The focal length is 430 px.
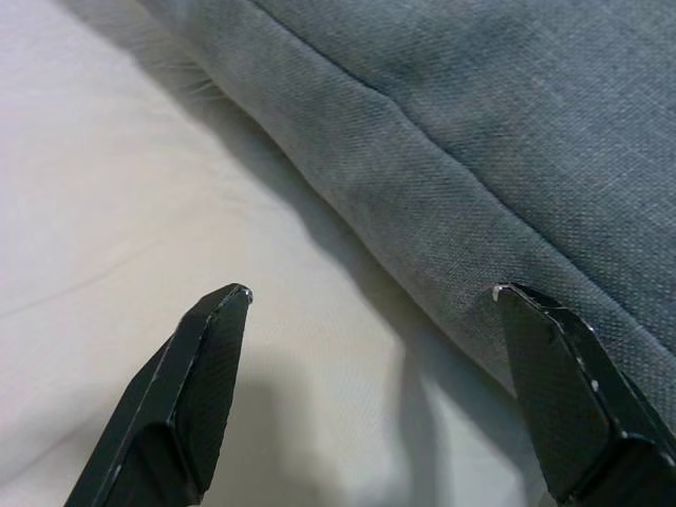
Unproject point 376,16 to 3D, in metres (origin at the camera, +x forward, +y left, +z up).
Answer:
(0.111, -0.010, 0.061)

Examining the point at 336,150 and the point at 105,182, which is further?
the point at 105,182

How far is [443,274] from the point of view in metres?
0.12

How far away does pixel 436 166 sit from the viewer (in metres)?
0.11

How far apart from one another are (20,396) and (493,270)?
0.467ft

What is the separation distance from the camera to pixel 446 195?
109 millimetres

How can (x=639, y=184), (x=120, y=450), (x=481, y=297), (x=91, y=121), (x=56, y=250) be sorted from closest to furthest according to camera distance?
(x=120, y=450) < (x=639, y=184) < (x=481, y=297) < (x=56, y=250) < (x=91, y=121)

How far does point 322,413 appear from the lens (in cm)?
14.7

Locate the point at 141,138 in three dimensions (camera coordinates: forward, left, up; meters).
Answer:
(0.192, 0.089, 0.051)

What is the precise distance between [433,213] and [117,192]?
0.432ft

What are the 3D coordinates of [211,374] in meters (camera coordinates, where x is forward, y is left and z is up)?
(0.083, 0.025, -0.024)

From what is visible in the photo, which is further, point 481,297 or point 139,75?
point 139,75

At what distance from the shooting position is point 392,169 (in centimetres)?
11.7

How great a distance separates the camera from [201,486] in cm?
7.6

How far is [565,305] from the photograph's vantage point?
0.10 m

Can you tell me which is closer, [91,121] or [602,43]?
[602,43]

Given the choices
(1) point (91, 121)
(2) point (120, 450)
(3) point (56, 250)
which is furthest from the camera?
(1) point (91, 121)

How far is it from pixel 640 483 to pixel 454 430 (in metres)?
0.10

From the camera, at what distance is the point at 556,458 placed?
0.255 ft

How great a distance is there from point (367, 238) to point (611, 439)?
94 mm

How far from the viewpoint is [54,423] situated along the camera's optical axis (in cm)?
12.7

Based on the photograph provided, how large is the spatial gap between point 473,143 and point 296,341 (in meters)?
0.10
